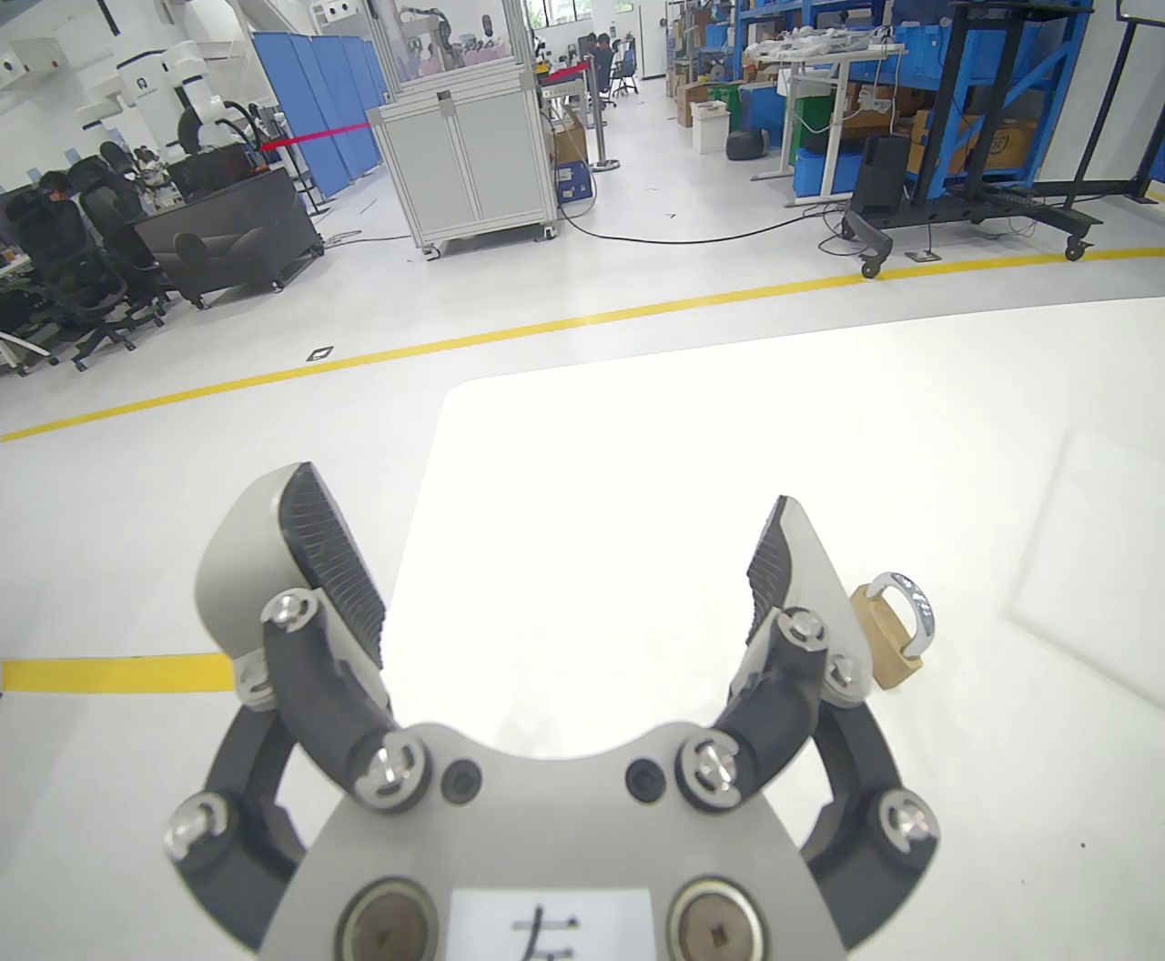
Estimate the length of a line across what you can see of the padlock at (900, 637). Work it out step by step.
Actual span ≈ 4.9 cm
Edges: (882, 575), (912, 675)
Span in the image = √((912 - 882)² + (675 - 575)²) = 104 px
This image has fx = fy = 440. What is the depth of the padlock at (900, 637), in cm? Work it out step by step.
Distance from the camera = focal length × actual span / span in the image = 440 × 4.9 / 104 = 20.7 cm
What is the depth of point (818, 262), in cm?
191.3
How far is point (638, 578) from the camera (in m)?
0.284
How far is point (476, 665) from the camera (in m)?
0.262
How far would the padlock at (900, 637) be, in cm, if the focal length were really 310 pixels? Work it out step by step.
Distance from the camera = focal length × actual span / span in the image = 310 × 4.9 / 104 = 14.6 cm
